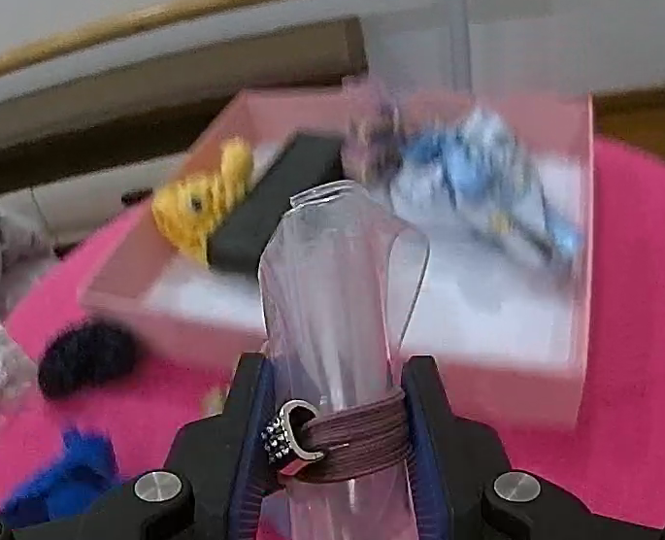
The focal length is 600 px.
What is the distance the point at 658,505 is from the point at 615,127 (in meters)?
1.639

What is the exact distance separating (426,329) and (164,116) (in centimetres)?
115.9

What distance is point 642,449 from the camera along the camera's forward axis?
249 mm

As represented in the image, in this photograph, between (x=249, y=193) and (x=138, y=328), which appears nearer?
(x=138, y=328)

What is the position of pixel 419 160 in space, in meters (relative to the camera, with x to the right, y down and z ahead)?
(0.053, -0.066, 0.360)

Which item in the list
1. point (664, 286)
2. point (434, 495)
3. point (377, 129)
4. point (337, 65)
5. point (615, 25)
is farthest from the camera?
point (615, 25)

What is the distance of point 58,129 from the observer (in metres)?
1.353

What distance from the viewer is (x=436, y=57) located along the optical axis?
1549 mm

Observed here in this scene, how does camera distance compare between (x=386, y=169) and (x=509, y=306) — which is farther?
(x=386, y=169)

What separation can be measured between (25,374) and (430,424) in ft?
0.587

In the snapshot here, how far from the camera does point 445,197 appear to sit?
348 millimetres

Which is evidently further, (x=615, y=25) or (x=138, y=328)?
(x=615, y=25)

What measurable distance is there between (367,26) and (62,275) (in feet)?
4.145

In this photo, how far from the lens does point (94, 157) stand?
141.9 centimetres

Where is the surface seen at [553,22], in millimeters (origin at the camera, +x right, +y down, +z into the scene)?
(609, -668, 1467)

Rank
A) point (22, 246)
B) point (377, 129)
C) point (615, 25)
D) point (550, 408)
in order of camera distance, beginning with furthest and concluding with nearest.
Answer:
point (615, 25) → point (22, 246) → point (377, 129) → point (550, 408)

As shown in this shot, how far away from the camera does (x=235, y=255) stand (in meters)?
0.373

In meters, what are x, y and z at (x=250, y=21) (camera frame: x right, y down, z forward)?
(-0.216, -0.648, 1.474)

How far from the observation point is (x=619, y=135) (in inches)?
62.41

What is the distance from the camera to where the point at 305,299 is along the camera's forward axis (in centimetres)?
13.0

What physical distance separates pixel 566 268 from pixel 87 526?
312 mm

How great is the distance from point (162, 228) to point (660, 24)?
1632 mm

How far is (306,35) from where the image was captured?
4.724ft
